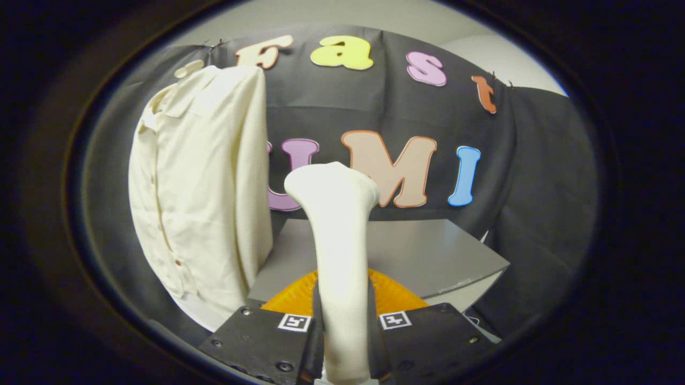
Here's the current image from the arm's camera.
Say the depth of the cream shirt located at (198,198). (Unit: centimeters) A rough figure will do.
18

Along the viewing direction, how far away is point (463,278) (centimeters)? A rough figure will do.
24

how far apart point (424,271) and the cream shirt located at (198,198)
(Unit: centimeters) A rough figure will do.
40

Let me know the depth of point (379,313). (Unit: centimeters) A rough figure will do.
8

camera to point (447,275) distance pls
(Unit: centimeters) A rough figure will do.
26

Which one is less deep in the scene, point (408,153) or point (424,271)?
point (424,271)

